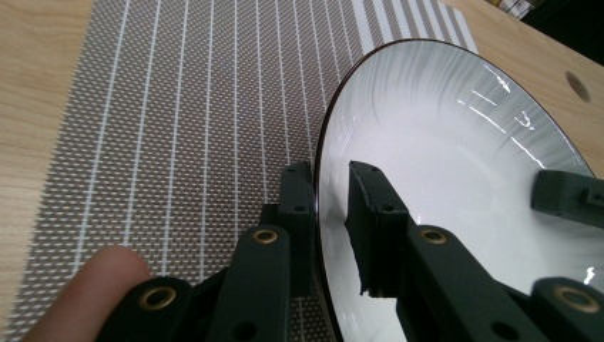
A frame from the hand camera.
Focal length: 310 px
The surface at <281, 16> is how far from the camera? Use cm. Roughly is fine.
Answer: 19 centimeters
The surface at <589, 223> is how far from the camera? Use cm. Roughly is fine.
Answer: 15 centimeters
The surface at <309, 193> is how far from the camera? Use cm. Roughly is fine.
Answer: 8 centimeters
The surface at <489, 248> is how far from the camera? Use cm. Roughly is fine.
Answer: 16 centimeters
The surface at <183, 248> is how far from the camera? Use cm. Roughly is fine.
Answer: 11 centimeters
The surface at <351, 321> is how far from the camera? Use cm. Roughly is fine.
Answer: 9 centimeters
